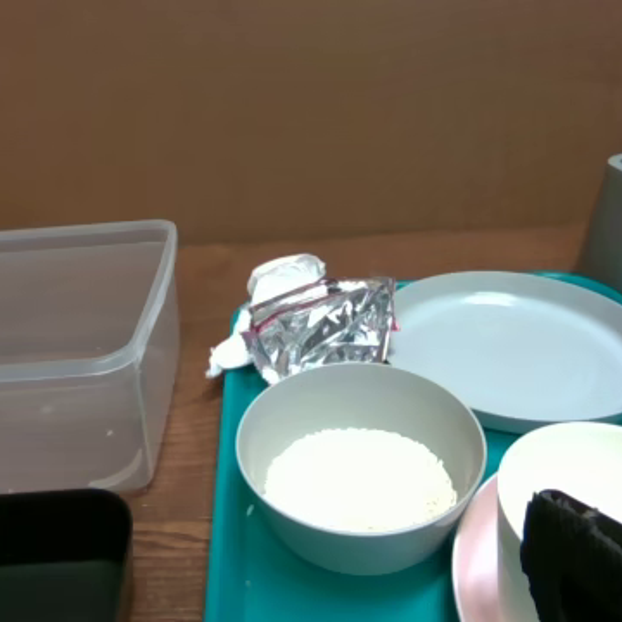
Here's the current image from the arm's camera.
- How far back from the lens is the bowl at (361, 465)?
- 12.0 inches
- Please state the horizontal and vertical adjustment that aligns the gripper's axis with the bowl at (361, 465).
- Right 2.2 inches, then down 5.4 inches
